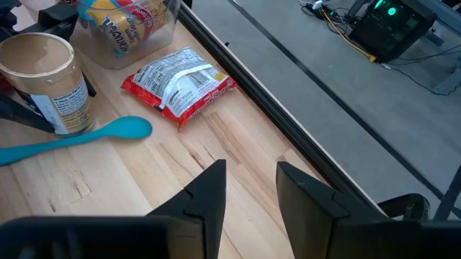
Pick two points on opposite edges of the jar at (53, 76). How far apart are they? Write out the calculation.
Actual size: about 5.4 cm
Edge pixels: (31, 97), (75, 56)
Size in the image = sqrt((75 - 31)^2 + (97 - 56)^2) = 60 px
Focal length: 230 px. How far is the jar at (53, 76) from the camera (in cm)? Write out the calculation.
Distance = focal length * actual size / size in the image = 230 * 5.4 / 60 = 20.7 cm
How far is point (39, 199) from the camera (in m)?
0.248
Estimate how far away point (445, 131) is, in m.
2.078
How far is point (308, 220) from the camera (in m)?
0.071
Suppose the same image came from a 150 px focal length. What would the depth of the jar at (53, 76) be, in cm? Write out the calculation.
Distance = focal length * actual size / size in the image = 150 * 5.4 / 60 = 13.5 cm
